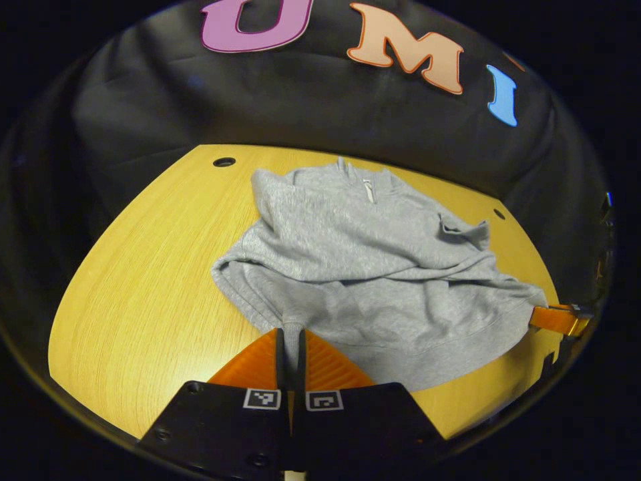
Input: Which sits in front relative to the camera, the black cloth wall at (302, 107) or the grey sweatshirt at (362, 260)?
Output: grey sweatshirt
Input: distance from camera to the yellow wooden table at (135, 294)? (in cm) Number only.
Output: 17
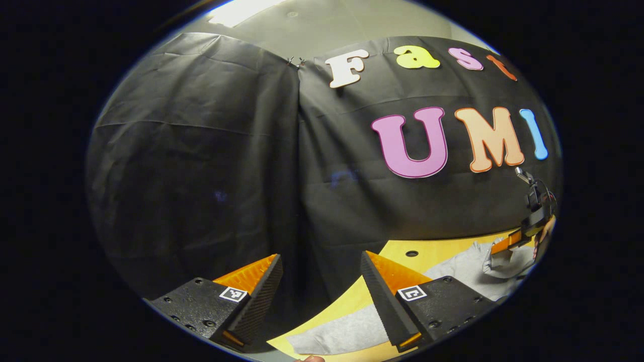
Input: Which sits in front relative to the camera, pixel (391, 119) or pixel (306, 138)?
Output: pixel (391, 119)
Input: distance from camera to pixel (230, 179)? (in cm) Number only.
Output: 43
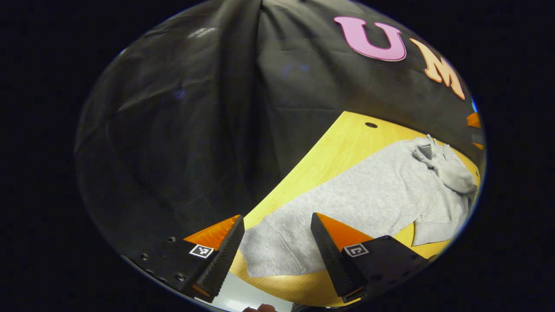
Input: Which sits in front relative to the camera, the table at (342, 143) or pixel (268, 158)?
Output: table at (342, 143)
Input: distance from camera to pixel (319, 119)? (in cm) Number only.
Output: 63
